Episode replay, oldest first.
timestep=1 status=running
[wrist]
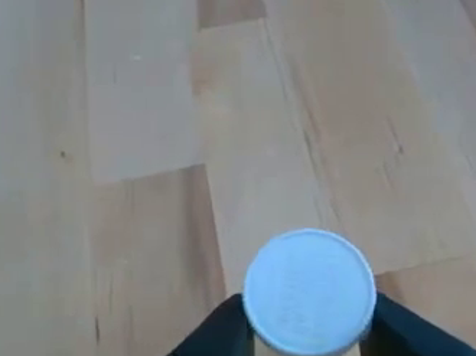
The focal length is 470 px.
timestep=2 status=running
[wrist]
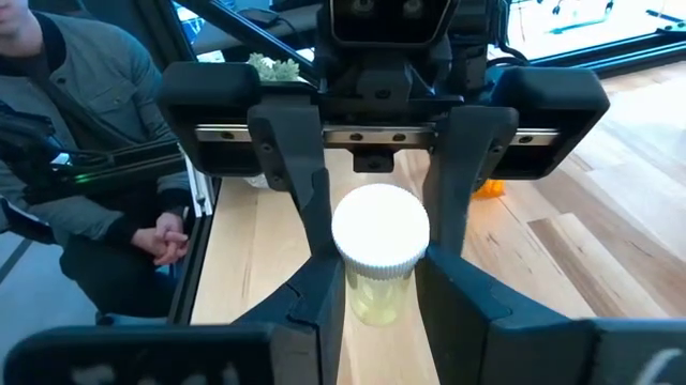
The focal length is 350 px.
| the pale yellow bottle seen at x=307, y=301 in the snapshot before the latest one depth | 9 cm |
